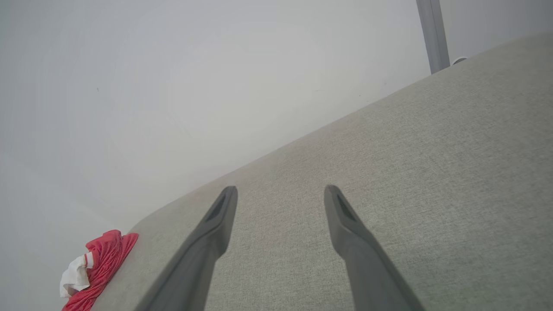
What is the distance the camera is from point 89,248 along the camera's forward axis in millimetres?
438

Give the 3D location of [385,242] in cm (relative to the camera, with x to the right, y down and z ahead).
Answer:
(9.6, 7.7, 18.8)

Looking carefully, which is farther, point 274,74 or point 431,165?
point 274,74

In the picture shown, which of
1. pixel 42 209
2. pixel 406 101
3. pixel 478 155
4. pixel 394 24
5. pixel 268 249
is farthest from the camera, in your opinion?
pixel 42 209

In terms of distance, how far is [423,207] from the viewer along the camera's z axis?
189 millimetres

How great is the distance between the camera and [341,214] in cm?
9.0

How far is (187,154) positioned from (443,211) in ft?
2.131

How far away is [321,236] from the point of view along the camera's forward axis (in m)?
0.226

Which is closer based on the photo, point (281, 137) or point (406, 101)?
point (406, 101)

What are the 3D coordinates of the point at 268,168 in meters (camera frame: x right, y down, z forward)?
(-0.015, 0.024, 0.392)

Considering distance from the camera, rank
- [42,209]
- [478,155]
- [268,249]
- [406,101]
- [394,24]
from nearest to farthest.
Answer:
[478,155] < [268,249] < [406,101] < [394,24] < [42,209]

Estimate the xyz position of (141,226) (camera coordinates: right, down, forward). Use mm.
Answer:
(-368, 194, 572)

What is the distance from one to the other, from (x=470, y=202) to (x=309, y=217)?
0.489 feet

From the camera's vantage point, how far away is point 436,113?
266mm

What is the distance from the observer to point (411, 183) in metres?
0.212

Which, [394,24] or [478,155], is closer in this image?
[478,155]

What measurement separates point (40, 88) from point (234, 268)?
0.774 meters

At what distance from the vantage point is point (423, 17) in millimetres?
458

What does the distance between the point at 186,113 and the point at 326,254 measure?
0.527 m

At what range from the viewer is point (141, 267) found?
394mm

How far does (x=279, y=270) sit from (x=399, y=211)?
5.28 inches

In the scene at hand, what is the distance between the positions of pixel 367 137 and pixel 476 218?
16.3cm

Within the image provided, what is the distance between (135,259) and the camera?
43.4 centimetres
